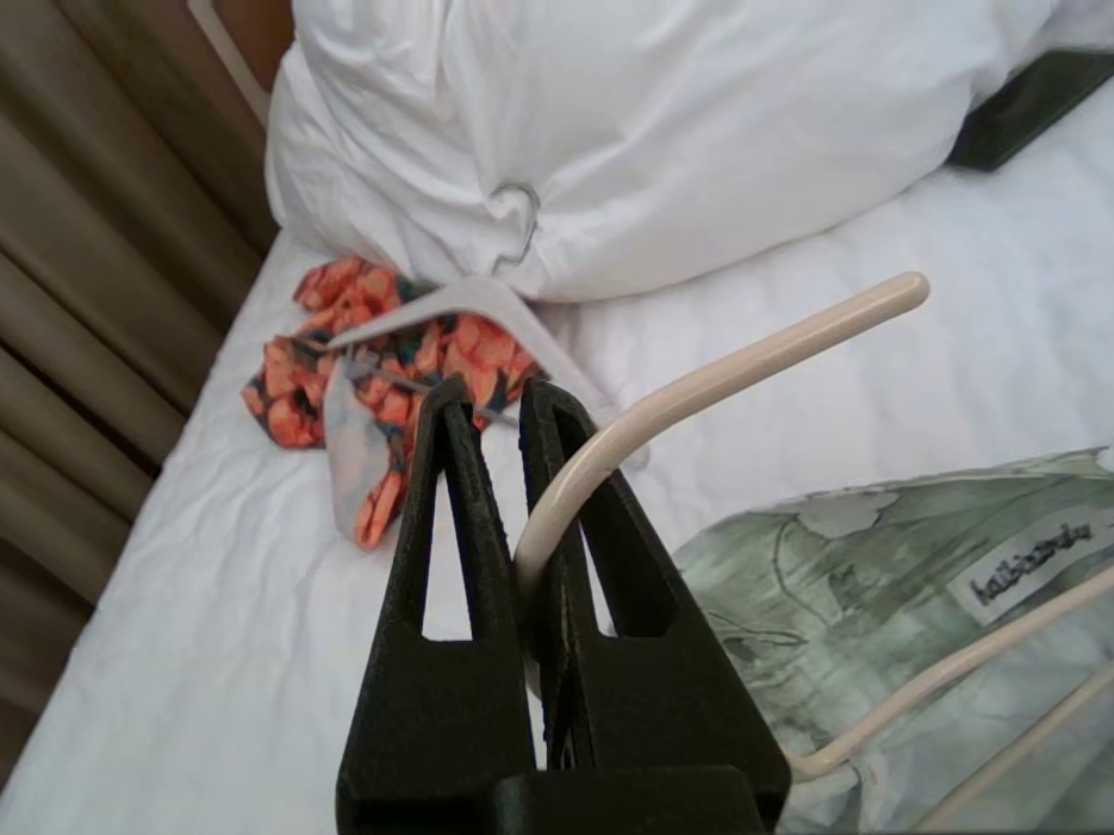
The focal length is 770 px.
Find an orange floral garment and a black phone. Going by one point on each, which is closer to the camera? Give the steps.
Orange floral garment: pixel (349, 290), depth: about 96.0 cm
Black phone: pixel (1064, 75), depth: about 67.3 cm
Depths: 67.3 < 96.0
Answer: black phone
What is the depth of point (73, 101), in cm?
156.6
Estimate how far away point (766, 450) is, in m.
0.613
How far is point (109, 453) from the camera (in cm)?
153.9
